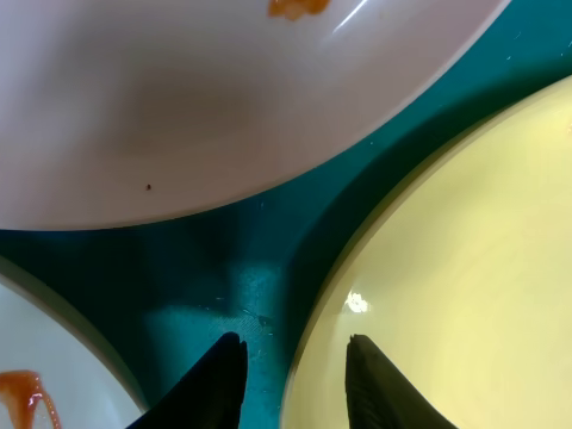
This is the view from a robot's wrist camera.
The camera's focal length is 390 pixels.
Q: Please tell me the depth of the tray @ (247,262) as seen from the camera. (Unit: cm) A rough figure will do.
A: The camera is 10 cm from the tray @ (247,262).
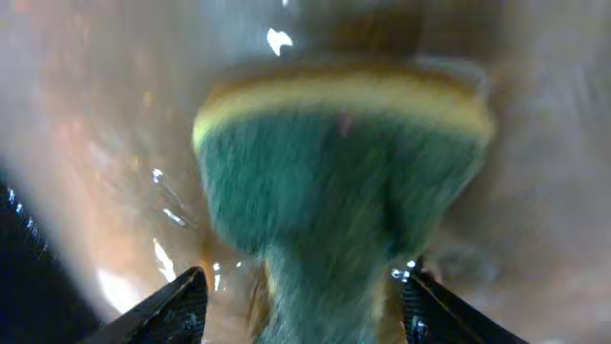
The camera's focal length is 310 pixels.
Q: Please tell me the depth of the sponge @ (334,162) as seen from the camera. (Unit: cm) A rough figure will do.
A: The camera is 7 cm from the sponge @ (334,162).
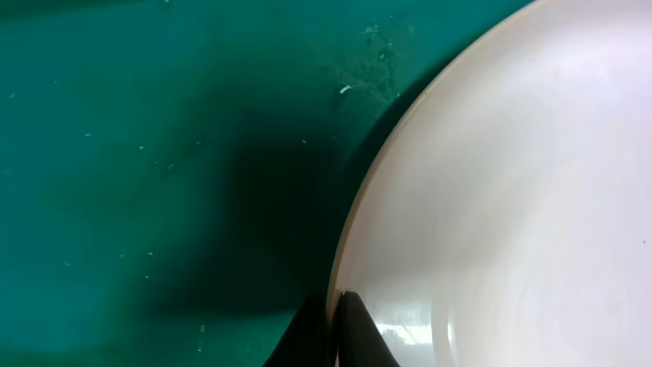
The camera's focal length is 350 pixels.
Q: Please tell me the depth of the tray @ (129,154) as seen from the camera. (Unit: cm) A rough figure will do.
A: The camera is 9 cm from the tray @ (129,154).
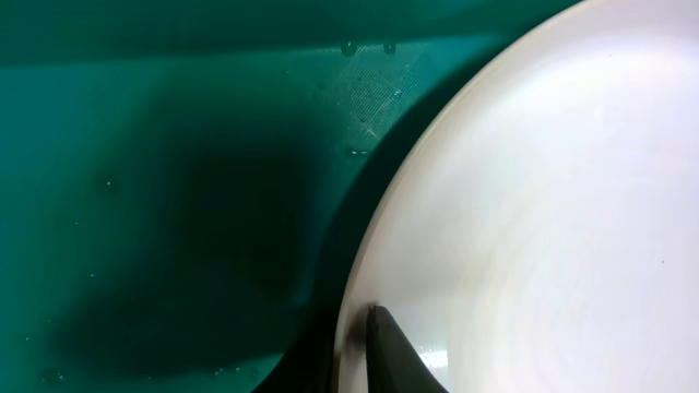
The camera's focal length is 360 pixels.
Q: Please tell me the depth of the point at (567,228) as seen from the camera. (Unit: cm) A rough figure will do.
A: The camera is 11 cm from the point at (567,228).
